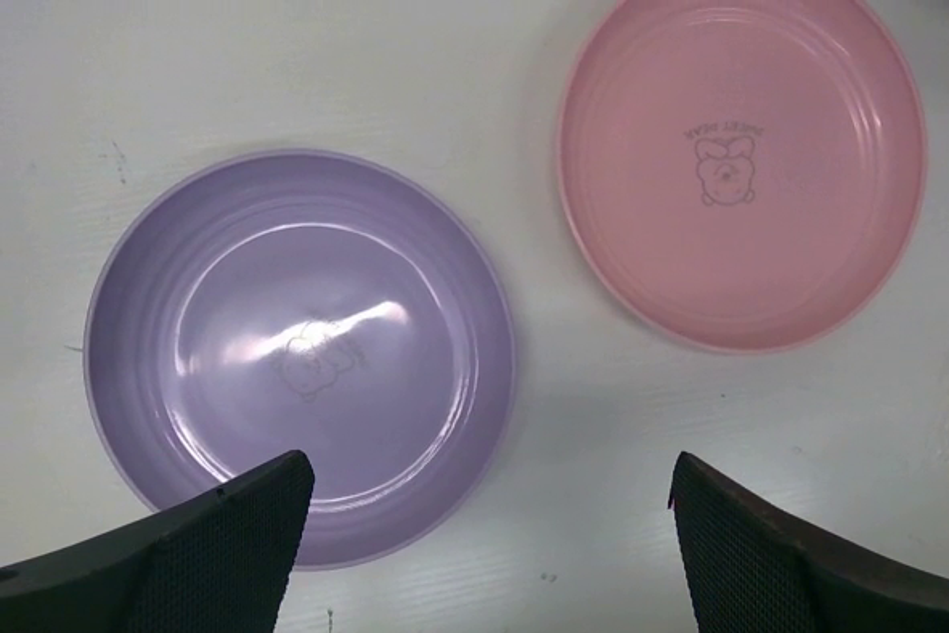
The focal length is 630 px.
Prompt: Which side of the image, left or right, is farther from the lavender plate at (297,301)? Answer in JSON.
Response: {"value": "right"}

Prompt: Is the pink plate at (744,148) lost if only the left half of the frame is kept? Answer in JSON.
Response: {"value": "yes"}

